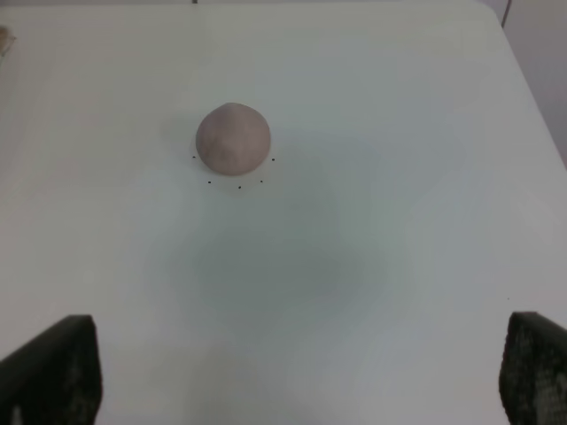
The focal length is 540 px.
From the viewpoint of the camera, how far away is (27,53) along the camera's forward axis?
0.61 metres

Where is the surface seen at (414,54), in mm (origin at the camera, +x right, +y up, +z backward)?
(150, 185, -633)

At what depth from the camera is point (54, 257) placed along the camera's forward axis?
0.45m

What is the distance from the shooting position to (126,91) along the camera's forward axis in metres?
0.58

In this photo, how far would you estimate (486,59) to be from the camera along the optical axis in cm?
63.1

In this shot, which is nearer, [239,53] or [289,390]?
[289,390]

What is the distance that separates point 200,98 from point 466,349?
359 mm

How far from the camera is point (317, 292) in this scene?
16.98 inches

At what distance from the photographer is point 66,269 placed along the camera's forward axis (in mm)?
438

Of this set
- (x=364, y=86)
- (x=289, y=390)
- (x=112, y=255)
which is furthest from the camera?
(x=364, y=86)

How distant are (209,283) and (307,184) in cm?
13.6

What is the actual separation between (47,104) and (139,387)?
1.083 feet

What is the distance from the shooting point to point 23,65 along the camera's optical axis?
60.0 cm

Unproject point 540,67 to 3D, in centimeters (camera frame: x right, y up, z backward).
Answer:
(34.0, 19.4, -72.5)

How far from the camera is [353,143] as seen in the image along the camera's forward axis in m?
0.54

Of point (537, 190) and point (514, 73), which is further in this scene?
point (514, 73)

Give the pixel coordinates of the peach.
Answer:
[232, 138]

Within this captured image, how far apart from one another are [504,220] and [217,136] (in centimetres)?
26.4
